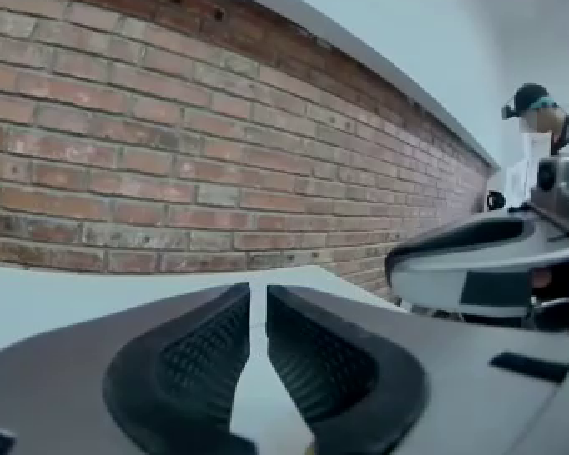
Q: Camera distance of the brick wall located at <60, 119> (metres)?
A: Estimated at 0.371 metres.
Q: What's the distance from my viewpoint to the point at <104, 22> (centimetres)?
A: 34.7 centimetres, roughly.
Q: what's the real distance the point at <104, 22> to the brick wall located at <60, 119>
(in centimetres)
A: Straight line: 23.9 centimetres.
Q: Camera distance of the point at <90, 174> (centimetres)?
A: Maybe 44.1 centimetres.
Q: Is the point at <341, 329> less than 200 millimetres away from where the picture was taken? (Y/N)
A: Y
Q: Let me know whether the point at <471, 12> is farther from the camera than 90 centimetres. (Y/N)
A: Y
